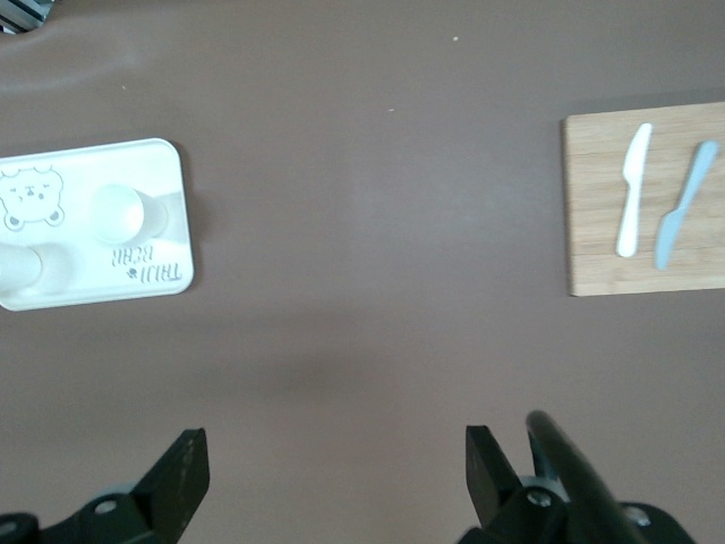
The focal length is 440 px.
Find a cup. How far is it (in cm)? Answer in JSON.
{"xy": [125, 215], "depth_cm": 56.8}
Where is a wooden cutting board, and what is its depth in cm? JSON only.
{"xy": [597, 138], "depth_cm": 56.6}
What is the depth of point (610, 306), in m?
0.59
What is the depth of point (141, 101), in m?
0.62
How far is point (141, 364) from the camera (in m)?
0.64
